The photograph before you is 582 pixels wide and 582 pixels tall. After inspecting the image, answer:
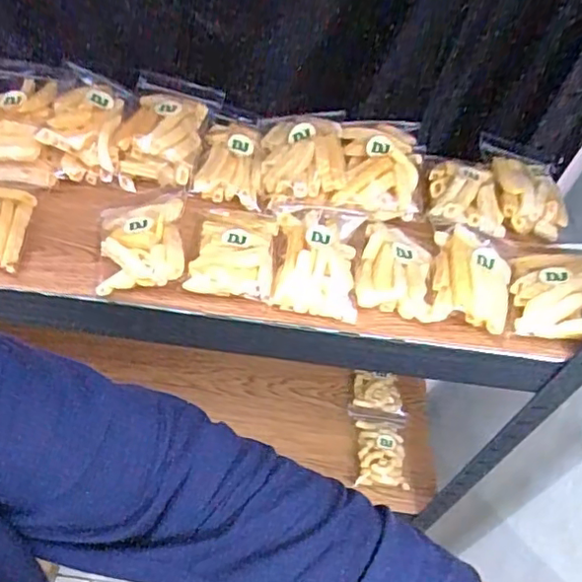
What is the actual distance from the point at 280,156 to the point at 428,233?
0.601 feet

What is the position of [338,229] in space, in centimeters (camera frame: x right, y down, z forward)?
(4.2, -5.4, 63.4)

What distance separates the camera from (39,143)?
0.630 meters

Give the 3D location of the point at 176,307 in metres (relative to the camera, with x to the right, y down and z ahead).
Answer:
(-0.115, 0.018, 0.571)

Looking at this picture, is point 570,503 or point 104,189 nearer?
point 104,189

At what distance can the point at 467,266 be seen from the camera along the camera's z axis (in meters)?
0.632

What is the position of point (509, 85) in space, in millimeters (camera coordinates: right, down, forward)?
(230, -210, 775)

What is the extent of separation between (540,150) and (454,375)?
339 mm

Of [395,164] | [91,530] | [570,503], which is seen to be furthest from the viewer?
[570,503]

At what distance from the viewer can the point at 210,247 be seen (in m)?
0.595

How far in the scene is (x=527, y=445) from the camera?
883mm

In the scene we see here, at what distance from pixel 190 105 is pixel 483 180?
0.334m

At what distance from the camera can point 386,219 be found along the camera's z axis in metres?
0.698

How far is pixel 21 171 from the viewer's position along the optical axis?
64.0 cm

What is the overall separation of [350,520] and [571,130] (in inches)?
27.55

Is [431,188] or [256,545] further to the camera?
[431,188]

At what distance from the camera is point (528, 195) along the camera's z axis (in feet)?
2.379

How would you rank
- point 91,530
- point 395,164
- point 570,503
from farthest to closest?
point 570,503
point 395,164
point 91,530

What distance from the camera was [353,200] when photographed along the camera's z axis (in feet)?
2.193

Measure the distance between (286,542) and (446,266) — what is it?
44.1cm

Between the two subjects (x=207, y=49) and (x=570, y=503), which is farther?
(x=570, y=503)

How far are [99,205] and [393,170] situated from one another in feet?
1.052

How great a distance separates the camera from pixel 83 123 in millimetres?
660
